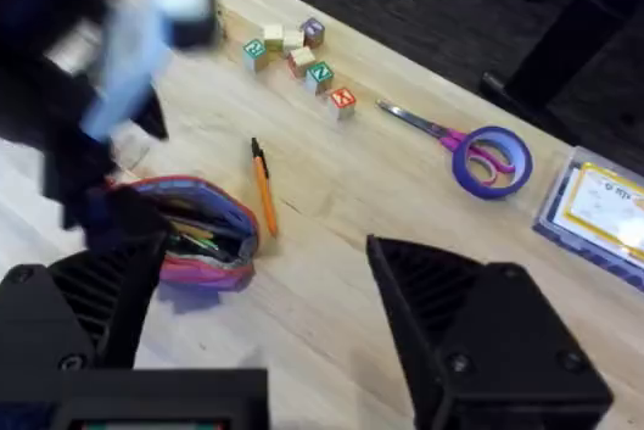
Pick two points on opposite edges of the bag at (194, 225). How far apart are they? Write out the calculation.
Real span: about 12.3 cm
Opposite edges: (194, 177), (194, 285)
Span in the image = 285 - 177 = 108 px
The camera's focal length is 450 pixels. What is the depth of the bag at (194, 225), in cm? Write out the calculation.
Distance from the camera = focal length * real span / span in the image = 450 * 12.3 / 108 = 51.2 cm
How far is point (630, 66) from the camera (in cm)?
175.9
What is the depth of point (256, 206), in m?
0.600
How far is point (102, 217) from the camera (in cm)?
34.8
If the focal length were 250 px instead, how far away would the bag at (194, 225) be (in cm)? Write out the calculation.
Distance from the camera = focal length * real span / span in the image = 250 * 12.3 / 108 = 28.5 cm
